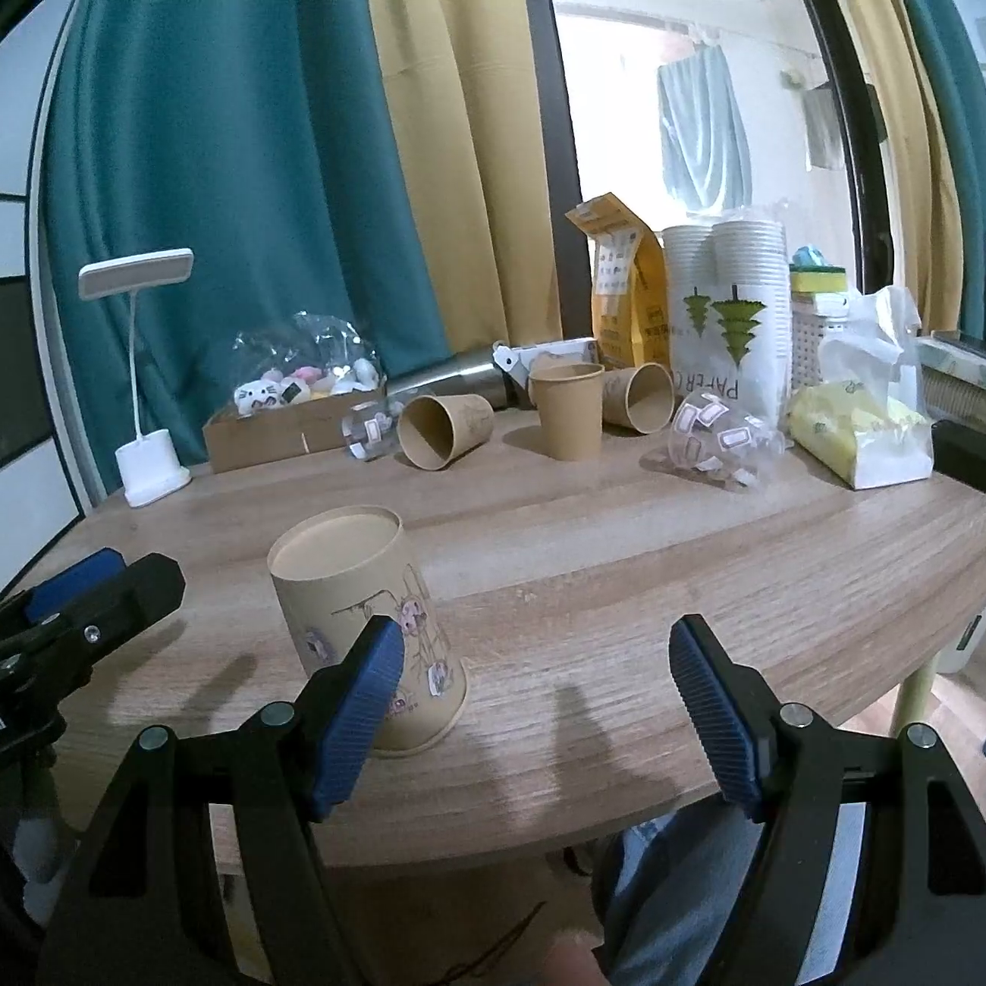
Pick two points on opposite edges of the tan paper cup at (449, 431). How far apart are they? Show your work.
True span ≈ 9.6 cm
Endpoints: (398, 433), (491, 431)
Span in pixels = √((491 - 398)² + (433 - 431)²) = 93 px
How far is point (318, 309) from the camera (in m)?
0.58
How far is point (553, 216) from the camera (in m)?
0.64
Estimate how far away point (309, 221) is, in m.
0.54
